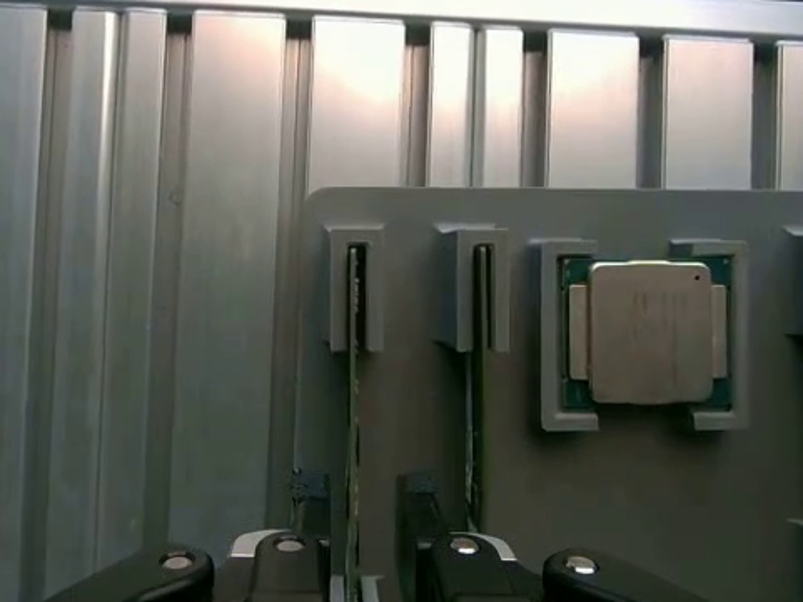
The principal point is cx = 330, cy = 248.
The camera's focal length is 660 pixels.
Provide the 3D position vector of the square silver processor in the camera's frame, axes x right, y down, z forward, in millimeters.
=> (96, 18, 197)
